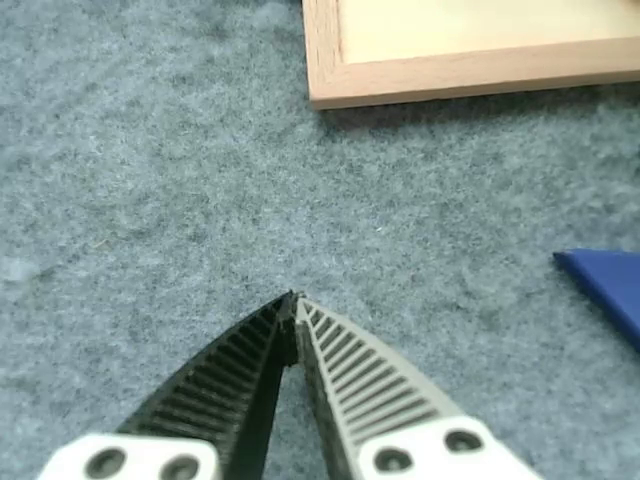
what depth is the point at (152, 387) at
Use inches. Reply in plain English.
Measured from the camera, the point at (152, 387) is 5.2 inches away.
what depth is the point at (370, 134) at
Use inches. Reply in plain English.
Measured from the camera, the point at (370, 134) is 5.2 inches away.
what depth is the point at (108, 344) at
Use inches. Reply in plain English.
Measured from the camera, the point at (108, 344) is 5.3 inches away.
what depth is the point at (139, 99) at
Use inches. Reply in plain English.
Measured from the camera, the point at (139, 99) is 5.4 inches away.
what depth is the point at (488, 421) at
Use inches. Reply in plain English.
Measured from the camera, the point at (488, 421) is 4.9 inches away.
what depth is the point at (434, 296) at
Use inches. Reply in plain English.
Measured from the camera, the point at (434, 296) is 5.0 inches away.
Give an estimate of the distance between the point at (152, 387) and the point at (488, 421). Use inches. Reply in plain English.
From the point at (152, 387) to the point at (488, 421) it is 3.8 inches.
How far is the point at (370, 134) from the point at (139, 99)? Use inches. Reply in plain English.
distance from the point at (370, 134) to the point at (139, 99) is roughly 2.8 inches
